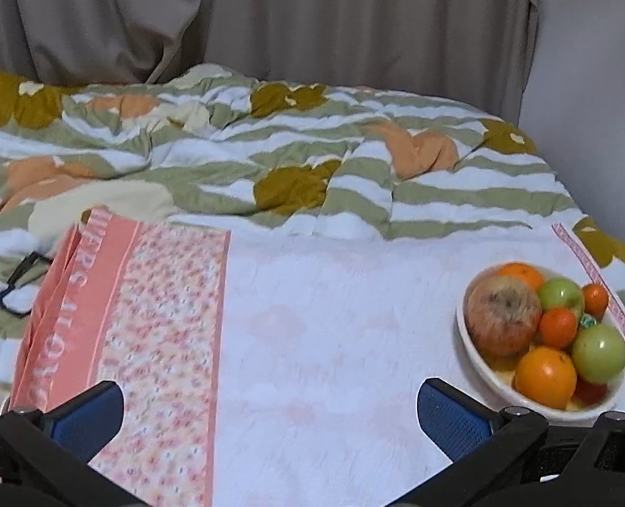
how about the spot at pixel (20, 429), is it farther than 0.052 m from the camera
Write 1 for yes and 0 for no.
1
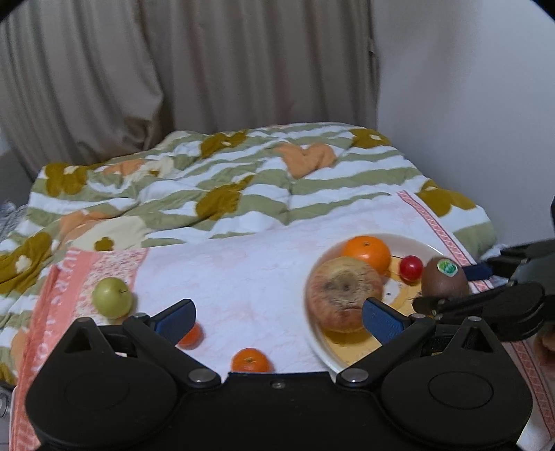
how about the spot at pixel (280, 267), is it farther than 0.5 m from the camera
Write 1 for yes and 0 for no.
0
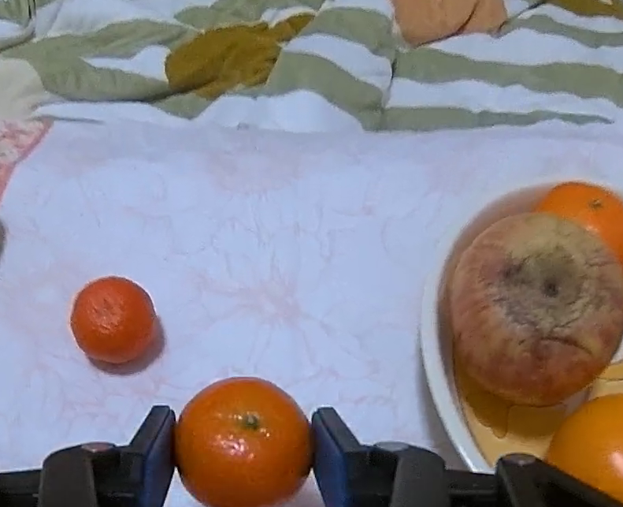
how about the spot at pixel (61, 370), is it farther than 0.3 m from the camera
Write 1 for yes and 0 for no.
0
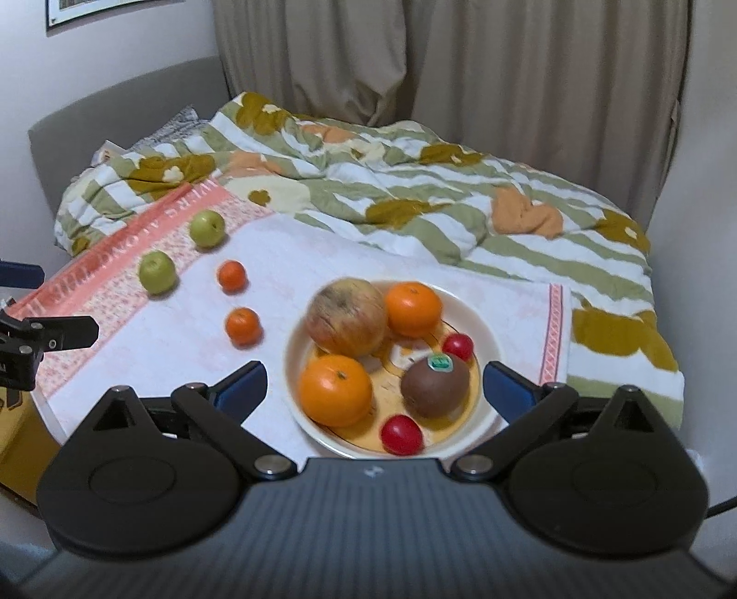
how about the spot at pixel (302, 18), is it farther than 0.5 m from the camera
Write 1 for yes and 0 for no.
1
